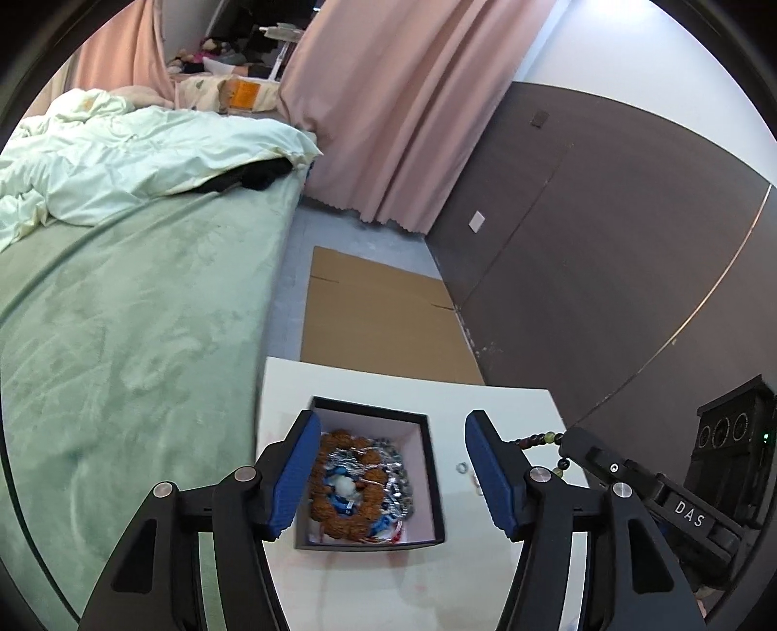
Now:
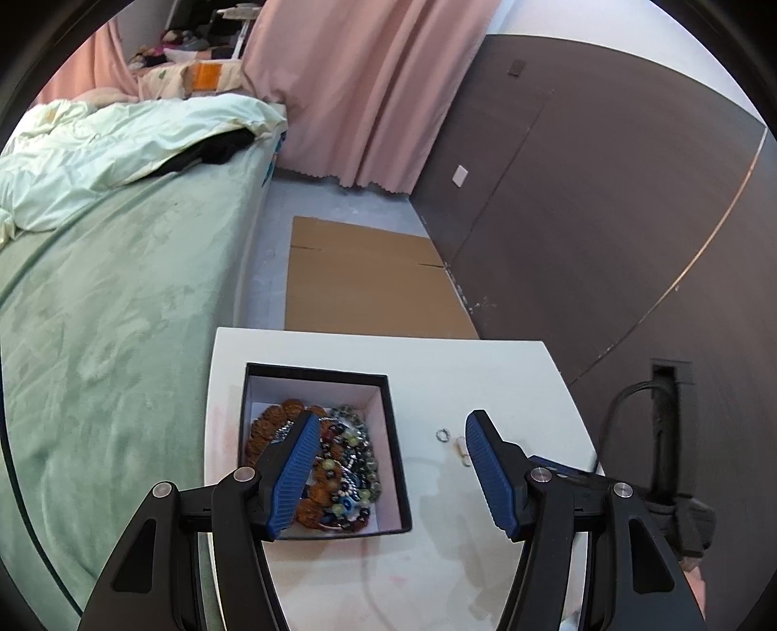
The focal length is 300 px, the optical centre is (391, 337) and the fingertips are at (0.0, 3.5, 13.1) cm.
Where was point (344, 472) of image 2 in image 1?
[384, 493]
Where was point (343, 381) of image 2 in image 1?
[388, 417]
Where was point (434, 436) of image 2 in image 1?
[454, 468]
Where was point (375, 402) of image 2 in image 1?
[413, 437]
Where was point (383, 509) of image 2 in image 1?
[415, 526]
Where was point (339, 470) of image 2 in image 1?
[381, 492]
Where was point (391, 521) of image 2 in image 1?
[422, 536]
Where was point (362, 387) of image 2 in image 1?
[403, 423]
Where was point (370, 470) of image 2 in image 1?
[405, 493]
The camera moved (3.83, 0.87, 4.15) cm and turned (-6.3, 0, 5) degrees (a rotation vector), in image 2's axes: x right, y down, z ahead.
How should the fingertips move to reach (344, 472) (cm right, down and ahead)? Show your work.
In image 1: (384, 493)
Lens distortion: too large to triangulate
Depth by eye ≈ 19.1 cm
Right of the camera ≈ -3.3 cm
Down from the camera ≈ 9.3 cm
From the fingertips = (right, down, depth) - fingertips = (-3.3, 9.3, 19.1) - (0.0, 3.5, 13.1) = (-3.3, 5.8, 6.0) cm
Between the fingers? no
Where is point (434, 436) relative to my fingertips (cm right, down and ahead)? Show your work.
In image 1: (454, 468)
Lens distortion: too large to triangulate
Depth by eye ≈ 26.3 cm
Right of the camera ≈ 4.0 cm
Down from the camera ≈ 9.1 cm
From the fingertips = (right, down, depth) - fingertips = (4.0, 9.1, 26.3) - (0.0, 3.5, 13.1) = (4.0, 5.6, 13.2) cm
Between the fingers? no
